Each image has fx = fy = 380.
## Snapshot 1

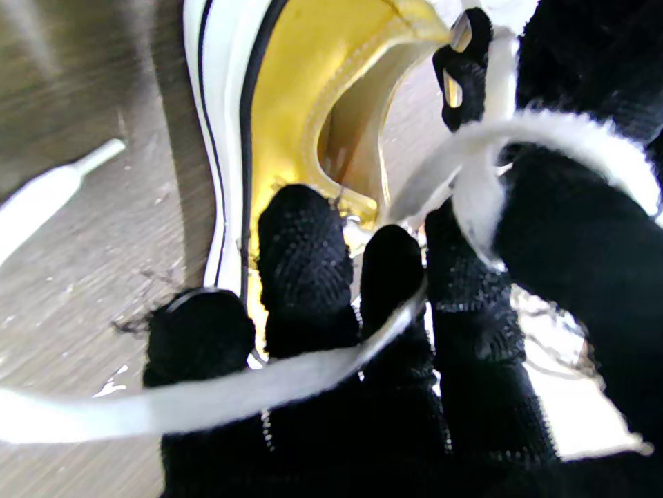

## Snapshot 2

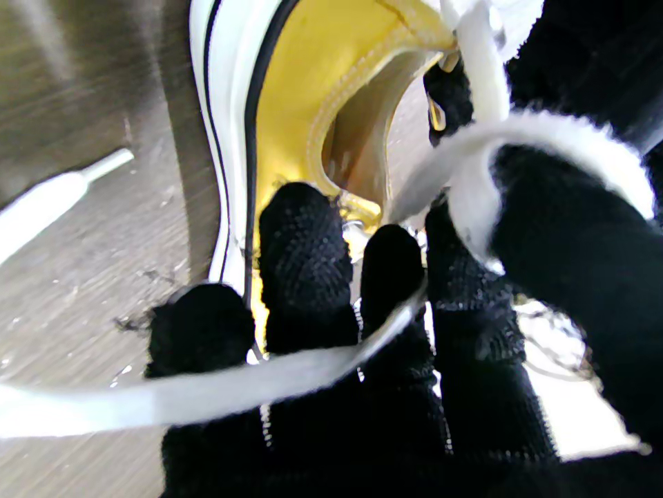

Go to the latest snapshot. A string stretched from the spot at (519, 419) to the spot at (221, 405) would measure 3 in.
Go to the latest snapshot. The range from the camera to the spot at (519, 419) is 3 in.
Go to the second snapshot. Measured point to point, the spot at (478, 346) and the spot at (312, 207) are 2 in apart.
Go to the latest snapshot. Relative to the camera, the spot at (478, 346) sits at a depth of 4 in.
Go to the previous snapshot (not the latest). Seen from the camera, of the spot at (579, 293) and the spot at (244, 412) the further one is the spot at (244, 412).
